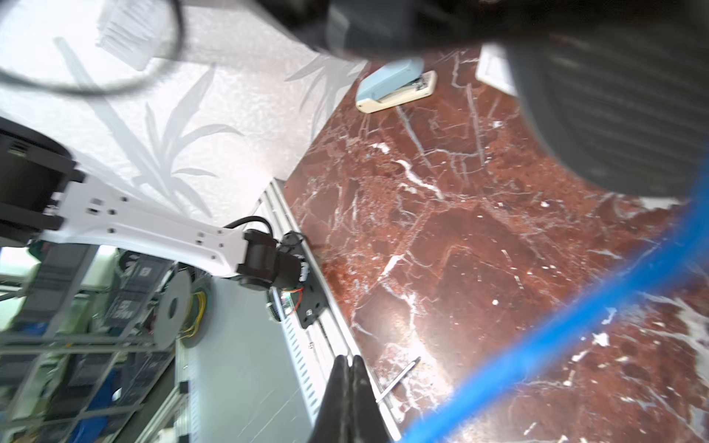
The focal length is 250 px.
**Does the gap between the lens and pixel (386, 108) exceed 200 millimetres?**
Yes.

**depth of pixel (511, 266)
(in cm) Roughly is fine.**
28 centimetres.

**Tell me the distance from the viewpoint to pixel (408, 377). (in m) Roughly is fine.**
0.31 metres.

